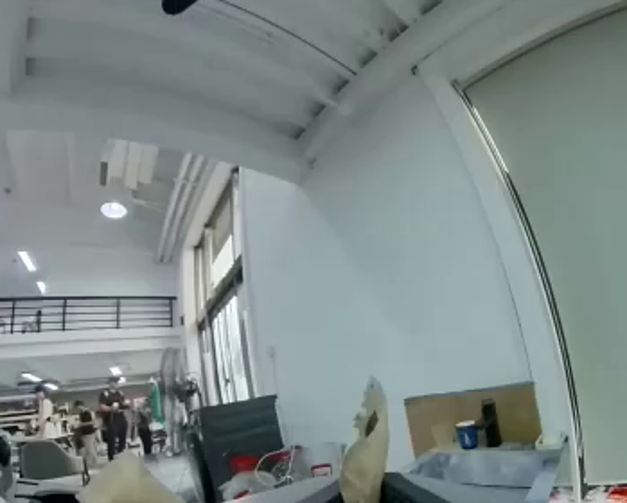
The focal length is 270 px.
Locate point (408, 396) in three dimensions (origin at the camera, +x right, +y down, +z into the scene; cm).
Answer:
(43.9, 67.6, 109.8)

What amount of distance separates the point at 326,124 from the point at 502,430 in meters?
2.11

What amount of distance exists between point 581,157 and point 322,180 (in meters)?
1.61

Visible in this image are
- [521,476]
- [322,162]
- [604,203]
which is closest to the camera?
[521,476]

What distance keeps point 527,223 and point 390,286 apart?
72.2 cm

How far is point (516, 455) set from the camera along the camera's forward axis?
20.15 inches

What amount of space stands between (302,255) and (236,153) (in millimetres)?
859

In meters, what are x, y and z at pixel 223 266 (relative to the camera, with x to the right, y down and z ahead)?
(-1.716, 0.246, 5.312)

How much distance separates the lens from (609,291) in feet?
2.10

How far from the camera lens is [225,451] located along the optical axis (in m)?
1.27

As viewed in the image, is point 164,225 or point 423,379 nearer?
point 423,379

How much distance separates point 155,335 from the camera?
6.17 metres

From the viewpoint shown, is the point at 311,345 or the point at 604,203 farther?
the point at 311,345

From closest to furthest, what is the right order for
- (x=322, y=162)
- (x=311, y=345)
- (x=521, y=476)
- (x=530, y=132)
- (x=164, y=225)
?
1. (x=521, y=476)
2. (x=530, y=132)
3. (x=311, y=345)
4. (x=322, y=162)
5. (x=164, y=225)

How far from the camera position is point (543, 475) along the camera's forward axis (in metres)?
0.33

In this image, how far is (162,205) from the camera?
6.80 meters

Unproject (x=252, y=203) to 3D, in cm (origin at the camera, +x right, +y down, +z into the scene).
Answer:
(-70.6, -55.8, 330.7)

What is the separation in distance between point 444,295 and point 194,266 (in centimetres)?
681.7

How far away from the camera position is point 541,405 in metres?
0.60

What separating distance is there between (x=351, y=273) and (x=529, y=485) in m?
1.37

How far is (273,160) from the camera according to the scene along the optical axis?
6.795 feet

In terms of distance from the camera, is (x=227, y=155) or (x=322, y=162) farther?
(x=322, y=162)

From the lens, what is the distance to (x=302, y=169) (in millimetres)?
2207
